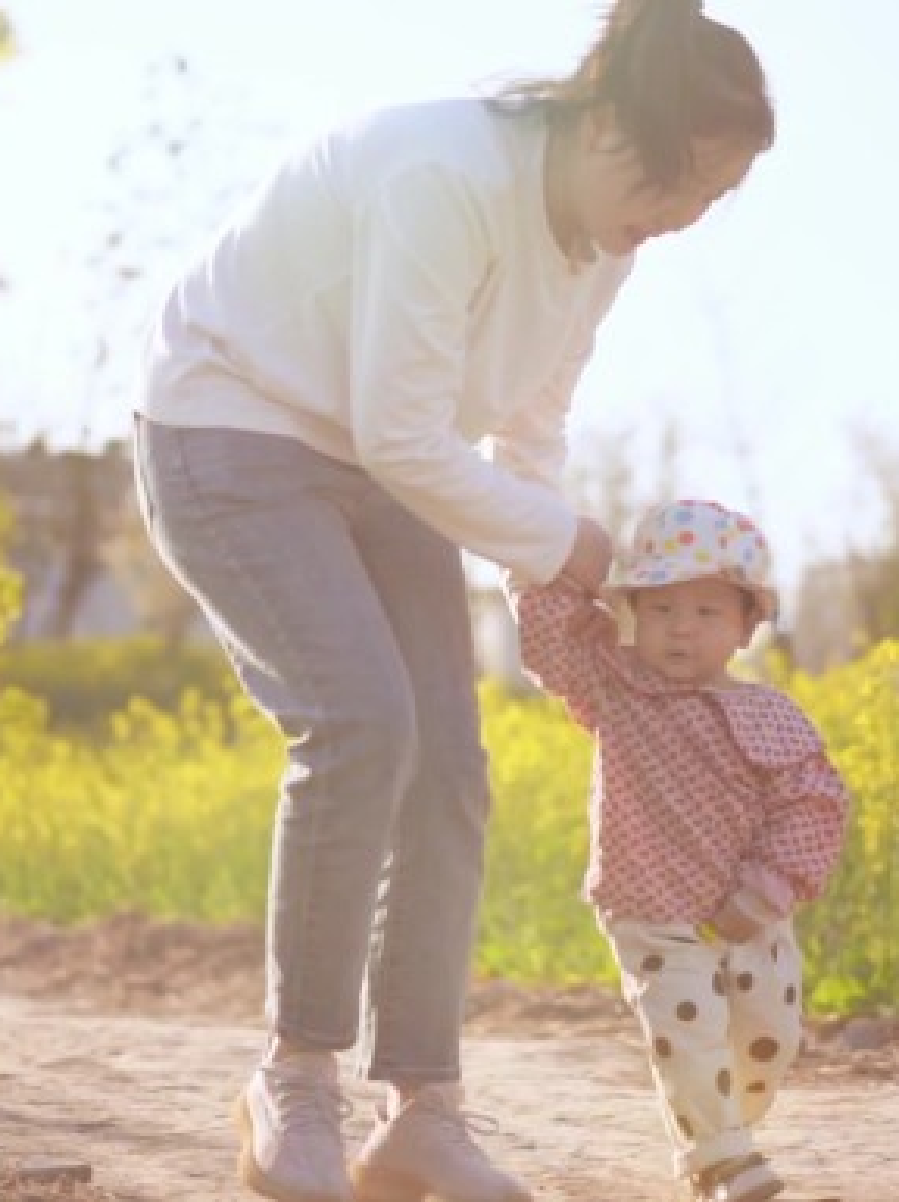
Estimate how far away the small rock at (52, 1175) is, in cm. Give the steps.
Endpoints: (12, 1173), (92, 1173)
Real span: about 12.6 cm
Span in the image = 92 - 12 = 80 px
Focal length: about 2840 px
Depth = focal length * real span / span in the image = 2840 * 12.6 / 80 = 447.3 cm
